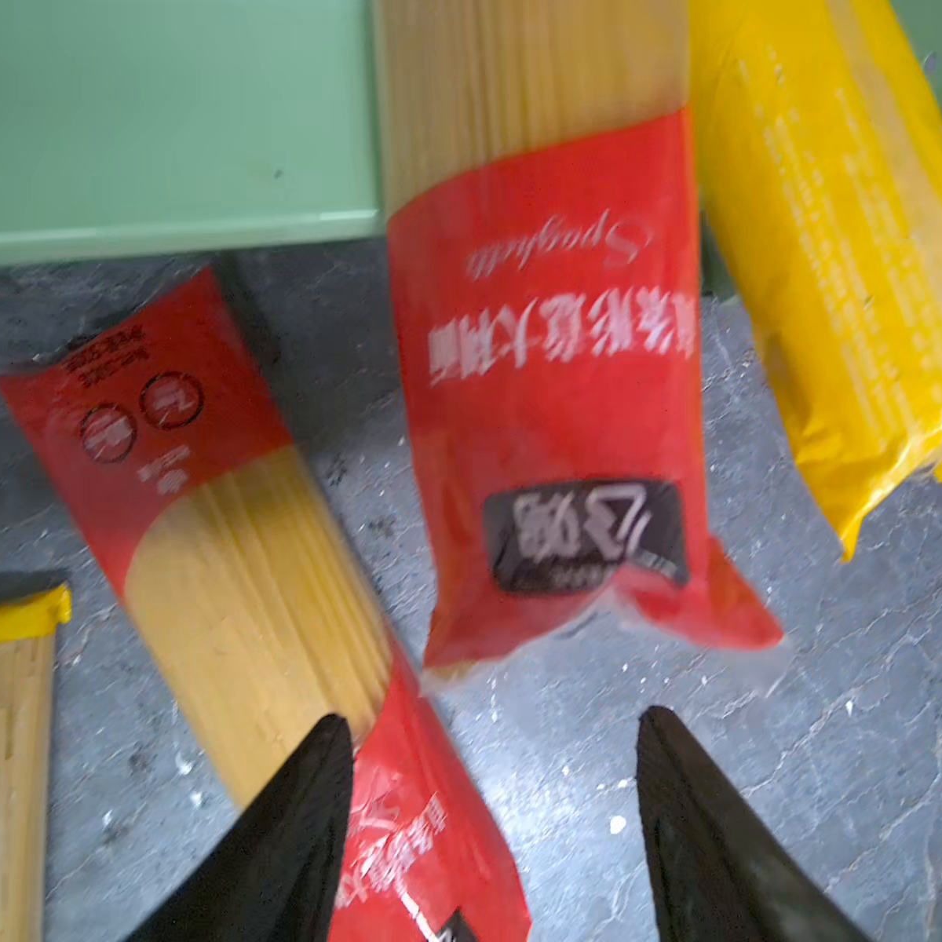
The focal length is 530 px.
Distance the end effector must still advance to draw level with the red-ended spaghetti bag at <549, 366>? ~33 millimetres.
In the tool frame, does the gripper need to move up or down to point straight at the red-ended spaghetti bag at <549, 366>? Up.
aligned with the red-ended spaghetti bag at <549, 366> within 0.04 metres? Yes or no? No.
